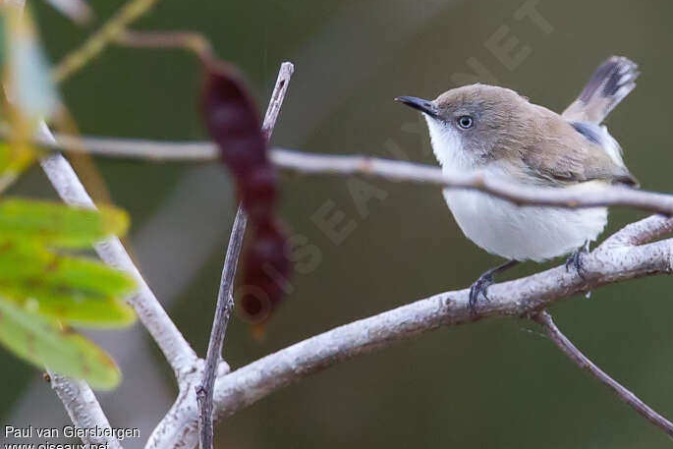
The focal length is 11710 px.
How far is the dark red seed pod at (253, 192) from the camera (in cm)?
144.0
